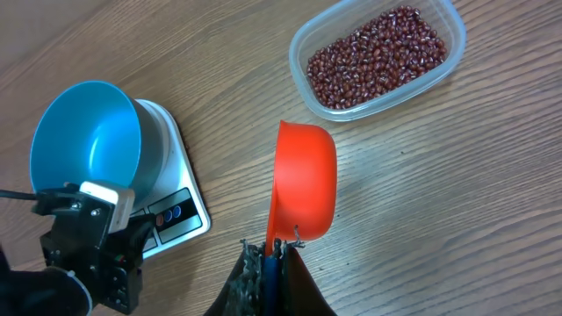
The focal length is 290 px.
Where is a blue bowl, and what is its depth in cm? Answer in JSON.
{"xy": [97, 140], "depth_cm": 39.4}
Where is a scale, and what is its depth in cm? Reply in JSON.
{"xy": [172, 201], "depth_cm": 37.5}
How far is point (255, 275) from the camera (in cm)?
7.0
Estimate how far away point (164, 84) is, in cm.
43.2
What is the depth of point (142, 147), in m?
0.303
